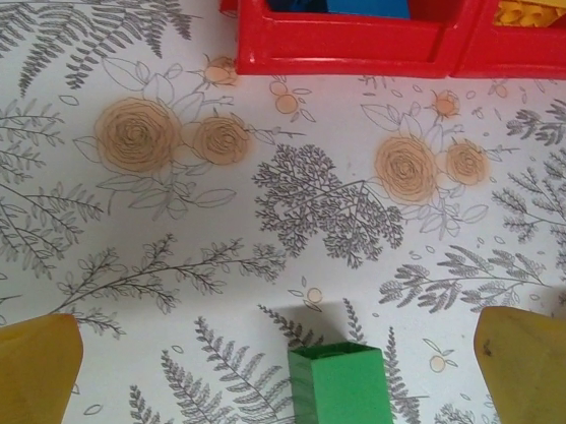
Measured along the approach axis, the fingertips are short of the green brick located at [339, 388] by 35mm.
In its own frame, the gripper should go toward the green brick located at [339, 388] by 26mm right and 67mm down.
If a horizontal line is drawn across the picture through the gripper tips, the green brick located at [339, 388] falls below it.
